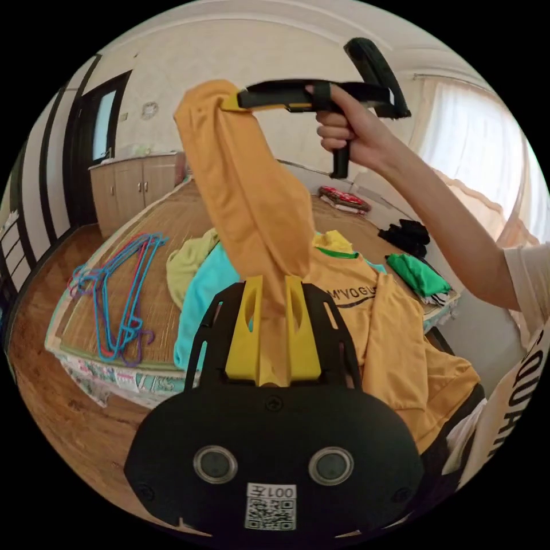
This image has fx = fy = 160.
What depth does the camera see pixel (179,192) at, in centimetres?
Maybe 109.1 centimetres.
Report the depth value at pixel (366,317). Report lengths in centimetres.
The camera is 35.2 centimetres from pixel (366,317).
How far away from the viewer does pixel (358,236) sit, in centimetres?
108.2 centimetres.
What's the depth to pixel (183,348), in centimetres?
The depth is 21.6 centimetres.
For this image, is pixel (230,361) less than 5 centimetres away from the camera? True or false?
False.
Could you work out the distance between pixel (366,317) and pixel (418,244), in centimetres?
Looks like 131.5 centimetres.
